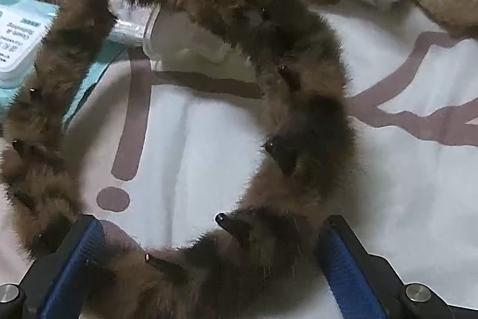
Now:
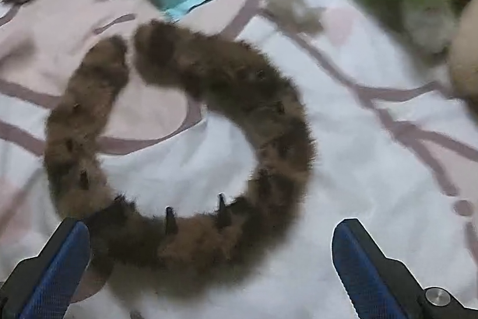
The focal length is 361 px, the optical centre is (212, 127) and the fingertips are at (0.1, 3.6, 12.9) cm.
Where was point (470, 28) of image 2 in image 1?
out of view
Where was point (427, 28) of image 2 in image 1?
out of view
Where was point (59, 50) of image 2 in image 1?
out of view
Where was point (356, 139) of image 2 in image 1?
[404, 184]
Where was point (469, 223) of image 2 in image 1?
out of view
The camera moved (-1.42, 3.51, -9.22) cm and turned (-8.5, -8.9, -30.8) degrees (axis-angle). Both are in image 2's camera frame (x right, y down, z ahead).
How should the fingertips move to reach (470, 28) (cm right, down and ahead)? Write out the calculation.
Same point in image 1: out of view, so can't triangulate
Depth by eye ≈ 21.0 cm
Right of the camera ≈ 19.0 cm
Down from the camera ≈ -7.3 cm
Offset = (right, down, depth) − fingertips = (19.0, -7.3, 21.0) − (0.1, 3.6, 12.9) = (18.9, -10.9, 8.1) cm
Between the fingers? no
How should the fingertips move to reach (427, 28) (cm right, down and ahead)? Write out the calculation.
Same point in image 1: out of view, so can't triangulate
Depth by eye ≈ 24.1 cm
Right of the camera ≈ 17.0 cm
Down from the camera ≈ -7.8 cm
Offset = (right, down, depth) − fingertips = (17.0, -7.8, 24.1) − (0.1, 3.6, 12.9) = (16.9, -11.4, 11.2) cm
Between the fingers? no
